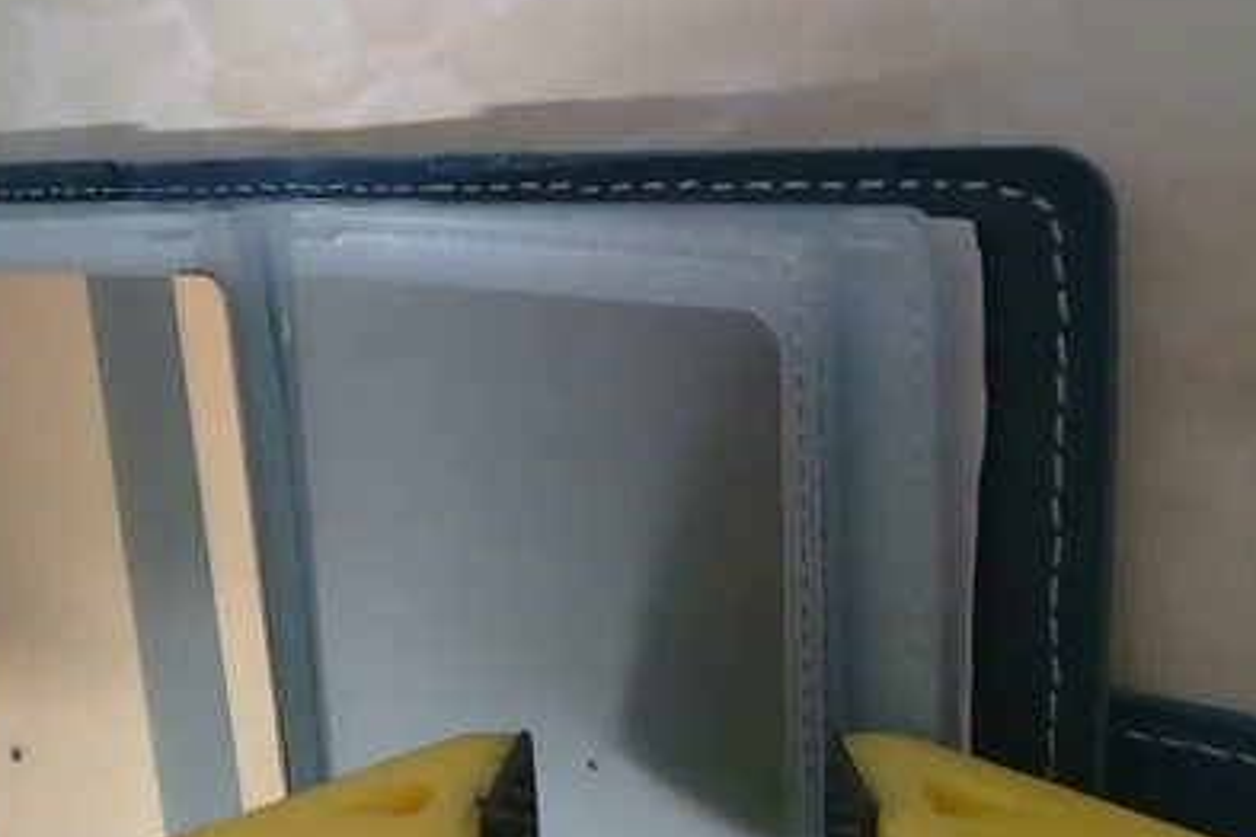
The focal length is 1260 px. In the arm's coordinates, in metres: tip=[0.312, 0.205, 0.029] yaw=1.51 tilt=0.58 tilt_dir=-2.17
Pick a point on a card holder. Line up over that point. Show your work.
Card holder: pixel (1043, 468)
Going straight down, the gripper lands at: (755, 725)
Gap right in the picture ≈ 0.022 m
Gap up in the picture ≈ 0.024 m
Picture right, in the arm's axes = (cos(yaw), sin(yaw)) = (cos(1.51), sin(1.51)) = (0.061, 0.998)
Picture up, in the arm's axes = (-sin(yaw), cos(yaw)) = (-0.998, 0.061)
Move = gap right × picture right + gap up × picture up = 0.022 × (0.061, 0.998) + 0.024 × (-0.998, 0.061) = (-0.023, 0.023) m
New position = tip + move = (0.312, 0.205) + (-0.023, 0.023) = (0.289, 0.228) m
Length of the move = √((-0.023)² + 0.023²) = 0.033 m
Lined up already (within 0.02 m)? 0.033 ≥ 0.02, so no
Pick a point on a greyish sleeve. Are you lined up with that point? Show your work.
Greyish sleeve: pixel (548, 499)
Going straight down, the gripper lands at: (755, 725)
Gap right in the picture ≈ -0.020 m
Gap up in the picture ≈ 0.017 m
Picture right, in the arm's axes = (cos(yaw), sin(yaw)) = (cos(1.51), sin(1.51)) = (0.061, 0.998)
Picture up, in the arm's axes = (-sin(yaw), cos(yaw)) = (-0.998, 0.061)
Move = gap right × picture right + gap up × picture up = -0.020 × (0.061, 0.998) + 0.017 × (-0.998, 0.061) = (-0.018, -0.019) m
New position = tip + move = (0.312, 0.205) + (-0.018, -0.019) = (0.294, 0.186) m
Length of the move = √((-0.018)² + (-0.019)²) = 0.026 m
Lined up (within 0.02 m)? 0.026 ≥ 0.02, so no
